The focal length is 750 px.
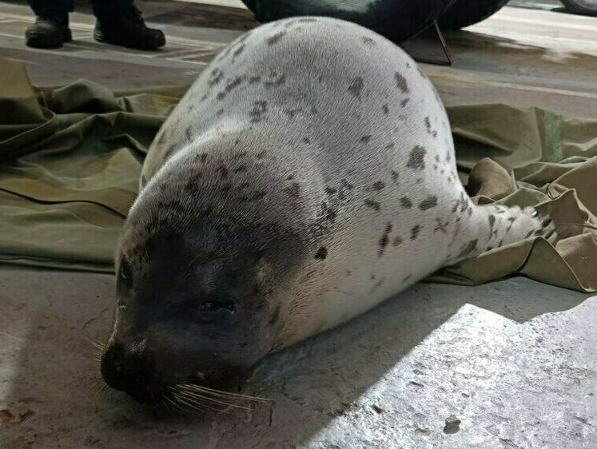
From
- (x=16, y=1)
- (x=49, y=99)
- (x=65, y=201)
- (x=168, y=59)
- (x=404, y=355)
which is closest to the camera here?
(x=404, y=355)

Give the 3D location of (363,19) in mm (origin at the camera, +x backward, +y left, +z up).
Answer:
(-4129, -358, 1133)

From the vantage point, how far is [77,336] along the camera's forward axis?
58.0 inches

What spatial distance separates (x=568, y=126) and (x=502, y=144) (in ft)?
1.02

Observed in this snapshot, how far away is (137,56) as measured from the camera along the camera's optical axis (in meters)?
4.20

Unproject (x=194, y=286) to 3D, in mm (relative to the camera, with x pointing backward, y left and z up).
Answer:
(-1189, 165, -99)

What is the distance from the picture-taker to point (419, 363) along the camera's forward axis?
4.79 feet

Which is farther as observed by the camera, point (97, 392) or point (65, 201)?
point (65, 201)

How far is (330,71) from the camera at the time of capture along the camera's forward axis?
5.36 feet

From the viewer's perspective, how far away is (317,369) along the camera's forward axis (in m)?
1.42

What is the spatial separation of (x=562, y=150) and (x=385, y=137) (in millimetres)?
1306

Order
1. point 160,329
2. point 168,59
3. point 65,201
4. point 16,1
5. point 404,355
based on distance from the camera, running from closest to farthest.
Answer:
point 160,329 → point 404,355 → point 65,201 → point 168,59 → point 16,1

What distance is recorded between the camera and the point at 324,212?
137 centimetres

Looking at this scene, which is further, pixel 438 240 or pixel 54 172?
pixel 54 172

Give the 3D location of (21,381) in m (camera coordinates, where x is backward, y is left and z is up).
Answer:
(-1.30, 0.48, -0.27)

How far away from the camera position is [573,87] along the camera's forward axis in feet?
13.0

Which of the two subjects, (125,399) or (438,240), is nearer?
(125,399)

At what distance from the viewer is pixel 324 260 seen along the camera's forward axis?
4.45 ft

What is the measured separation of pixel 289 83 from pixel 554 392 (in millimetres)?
810

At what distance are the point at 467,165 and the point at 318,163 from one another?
1216 mm

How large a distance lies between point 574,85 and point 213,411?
338 centimetres

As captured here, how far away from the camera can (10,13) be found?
5.47 m

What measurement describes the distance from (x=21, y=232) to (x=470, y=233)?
1102 millimetres
